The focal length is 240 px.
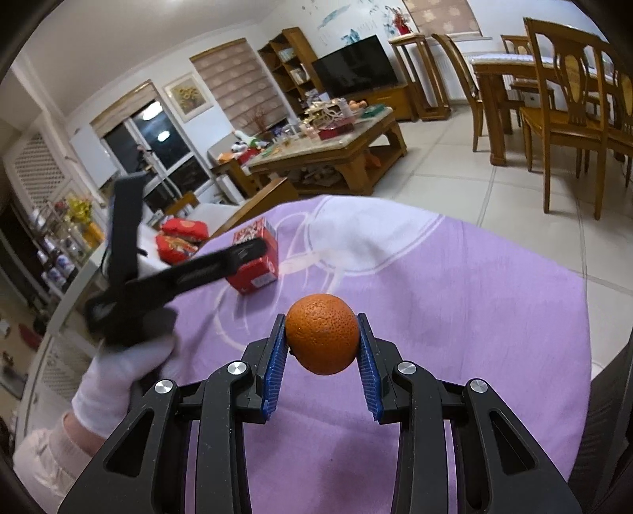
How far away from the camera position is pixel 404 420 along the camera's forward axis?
6.3 centimetres

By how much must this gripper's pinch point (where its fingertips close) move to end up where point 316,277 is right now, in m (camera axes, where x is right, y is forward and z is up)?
(-0.003, 0.107, 0.024)

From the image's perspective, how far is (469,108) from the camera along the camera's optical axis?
2.150 metres

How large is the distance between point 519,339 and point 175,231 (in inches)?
69.87

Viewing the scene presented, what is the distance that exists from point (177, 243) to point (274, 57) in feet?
12.915

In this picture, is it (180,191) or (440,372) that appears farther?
(180,191)

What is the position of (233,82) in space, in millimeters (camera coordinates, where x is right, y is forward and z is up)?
(-1378, 2983, 2958)

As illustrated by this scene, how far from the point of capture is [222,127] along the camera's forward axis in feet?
10.341

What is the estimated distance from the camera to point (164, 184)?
2832mm

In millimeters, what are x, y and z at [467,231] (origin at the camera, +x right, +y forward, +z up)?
(130, 184, 30)

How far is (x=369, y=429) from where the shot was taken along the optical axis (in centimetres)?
12.1

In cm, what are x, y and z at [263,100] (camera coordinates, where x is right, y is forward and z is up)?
(-92.7, 341.6, 279.2)

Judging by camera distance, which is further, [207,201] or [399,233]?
[207,201]

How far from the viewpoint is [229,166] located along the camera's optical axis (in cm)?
280.0

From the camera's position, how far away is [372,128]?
1.580 meters

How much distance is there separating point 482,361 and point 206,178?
154.53 inches

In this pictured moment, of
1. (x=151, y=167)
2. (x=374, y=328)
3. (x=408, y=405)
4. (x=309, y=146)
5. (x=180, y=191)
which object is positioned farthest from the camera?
(x=180, y=191)

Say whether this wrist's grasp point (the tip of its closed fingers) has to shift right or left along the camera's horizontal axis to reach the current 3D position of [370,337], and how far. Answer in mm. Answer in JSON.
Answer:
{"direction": "right", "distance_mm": 21}

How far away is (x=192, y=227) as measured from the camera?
1.571m

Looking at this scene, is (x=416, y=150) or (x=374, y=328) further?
(x=416, y=150)

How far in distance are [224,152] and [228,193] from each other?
73.3cm

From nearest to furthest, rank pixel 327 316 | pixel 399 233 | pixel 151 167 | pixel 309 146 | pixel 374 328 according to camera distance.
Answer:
pixel 327 316, pixel 374 328, pixel 399 233, pixel 309 146, pixel 151 167

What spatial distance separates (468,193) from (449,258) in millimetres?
1441

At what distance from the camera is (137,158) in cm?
251.6

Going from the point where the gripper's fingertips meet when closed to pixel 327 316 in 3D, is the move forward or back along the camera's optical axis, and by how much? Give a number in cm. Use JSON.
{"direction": "back", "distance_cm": 2.7}

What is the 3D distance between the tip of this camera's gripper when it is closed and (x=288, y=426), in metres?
0.081

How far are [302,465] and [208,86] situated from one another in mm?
4283
